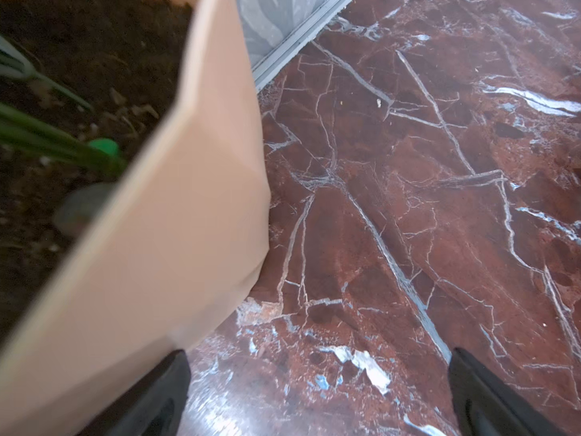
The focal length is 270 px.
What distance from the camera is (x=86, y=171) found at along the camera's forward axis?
118mm

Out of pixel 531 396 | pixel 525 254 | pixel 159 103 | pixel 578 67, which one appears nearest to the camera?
pixel 159 103

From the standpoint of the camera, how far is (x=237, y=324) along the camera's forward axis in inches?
8.31

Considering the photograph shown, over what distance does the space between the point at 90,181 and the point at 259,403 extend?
0.169m

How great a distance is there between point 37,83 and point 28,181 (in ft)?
0.137

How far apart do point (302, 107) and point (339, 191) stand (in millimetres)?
88

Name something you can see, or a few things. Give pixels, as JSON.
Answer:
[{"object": "flower pot", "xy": [185, 205]}]

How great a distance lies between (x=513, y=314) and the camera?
18.9cm

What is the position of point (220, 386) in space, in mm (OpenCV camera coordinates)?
(-49, 113, 202)

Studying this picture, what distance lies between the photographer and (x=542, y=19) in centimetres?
25.3

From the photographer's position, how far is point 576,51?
0.239 metres

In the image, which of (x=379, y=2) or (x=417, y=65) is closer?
(x=417, y=65)

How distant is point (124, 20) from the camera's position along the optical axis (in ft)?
0.437

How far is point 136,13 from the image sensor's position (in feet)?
0.434

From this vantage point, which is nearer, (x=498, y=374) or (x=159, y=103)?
(x=159, y=103)

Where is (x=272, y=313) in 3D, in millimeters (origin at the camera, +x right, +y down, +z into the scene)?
(-13, 69, 210)

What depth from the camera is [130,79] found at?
129 millimetres

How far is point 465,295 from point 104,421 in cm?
22.1
